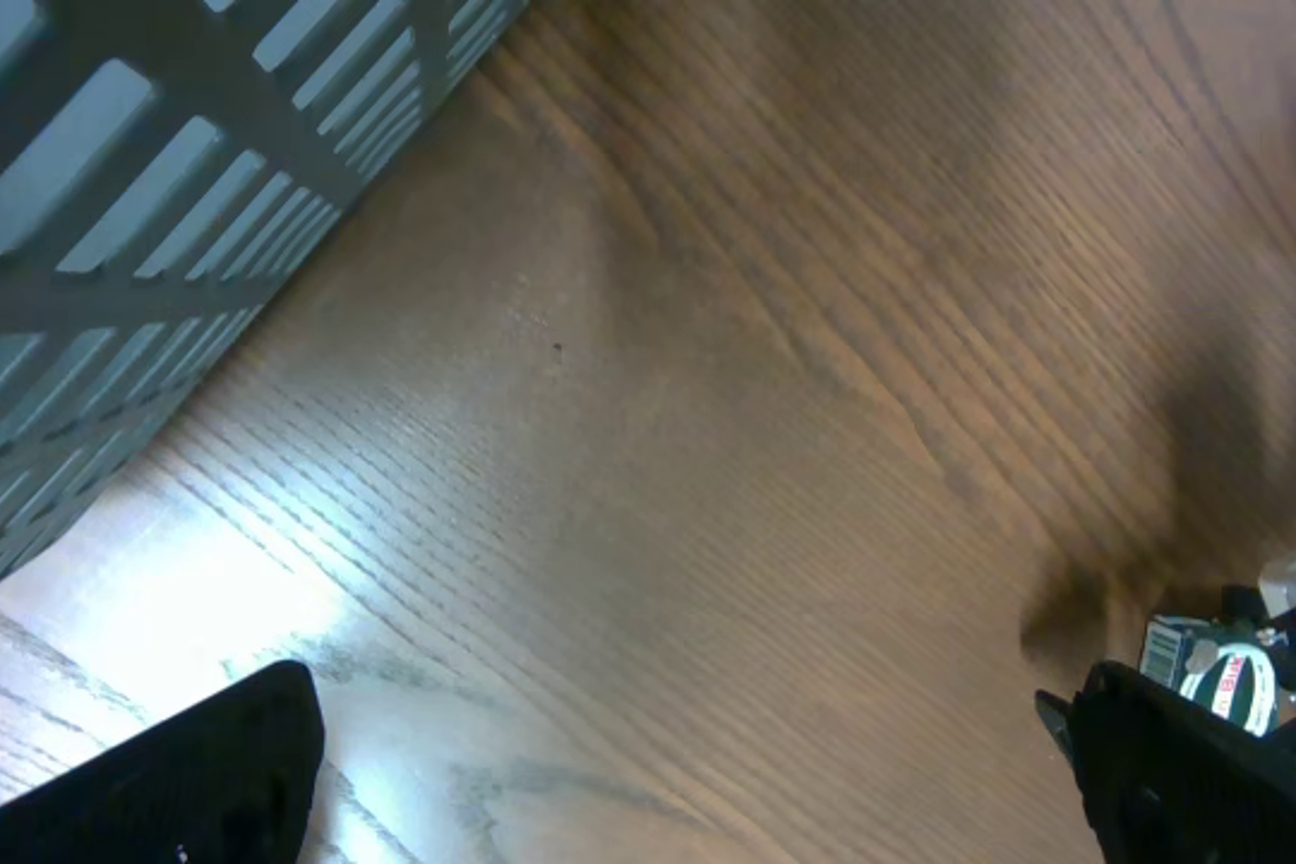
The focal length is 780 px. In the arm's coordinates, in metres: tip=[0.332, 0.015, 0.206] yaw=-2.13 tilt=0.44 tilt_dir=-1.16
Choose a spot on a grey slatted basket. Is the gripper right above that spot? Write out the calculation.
Grey slatted basket: pixel (159, 135)
Spot straight below the gripper: (545, 467)
Offset right in the image ≈ -0.067 m
Offset up in the image ≈ 0.075 m
Image right, in the arm's axes = (cos(yaw), sin(yaw)) = (cos(-2.13), sin(-2.13)) = (-0.531, -0.848)
Image up, in the arm's axes = (-sin(yaw), cos(yaw)) = (0.848, -0.531)
Move = offset right × image right + offset up × image up = -0.067 × (-0.531, -0.848) + 0.075 × (0.848, -0.531) = (0.099, 0.017) m
New position = tip + move = (0.332, 0.015) + (0.099, 0.017) = (0.431, 0.032) m
Length of the move = √(0.099² + 0.017²) = 0.100 m
Lined up (within 0.02 m)? 0.100 ≥ 0.02, so no
